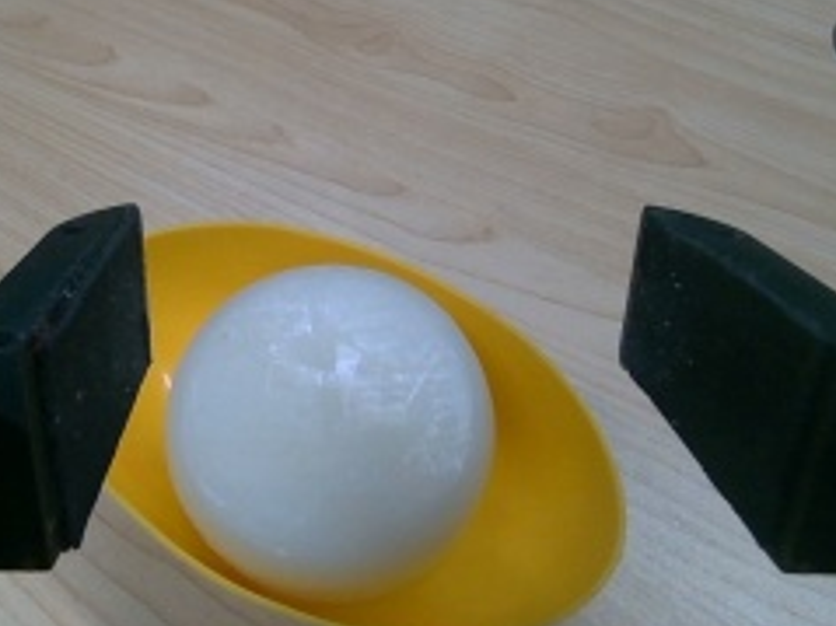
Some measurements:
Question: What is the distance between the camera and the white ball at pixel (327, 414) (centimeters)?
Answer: 14.2 centimeters.

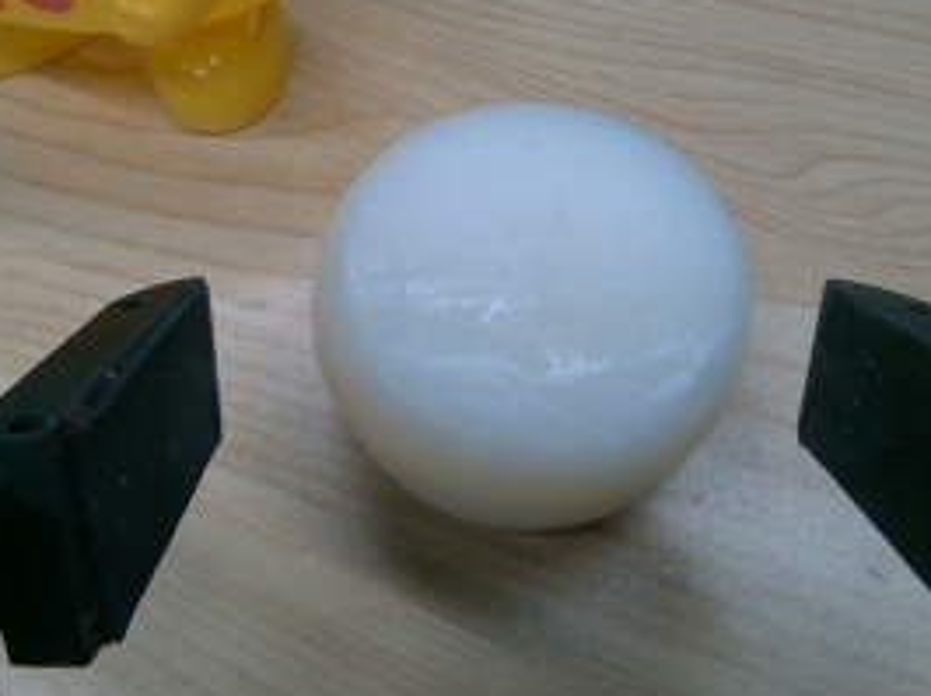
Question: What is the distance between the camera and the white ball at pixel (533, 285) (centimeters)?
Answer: 10.6 centimeters.

